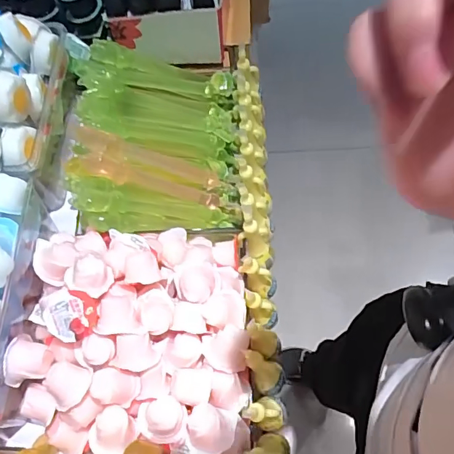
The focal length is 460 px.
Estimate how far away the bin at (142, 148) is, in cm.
71.2
